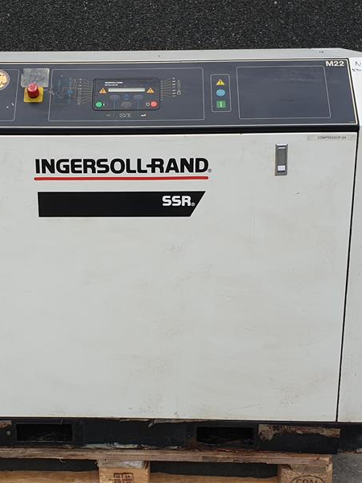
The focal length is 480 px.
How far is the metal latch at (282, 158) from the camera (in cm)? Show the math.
Endpoints: (281, 144), (281, 175)
Physical size ≈ 8.1 cm
Size in the image = 175 - 144 = 31 px
Distance = focal length × physical size / size in the image = 480 × 8.1 / 31 = 125.4 cm
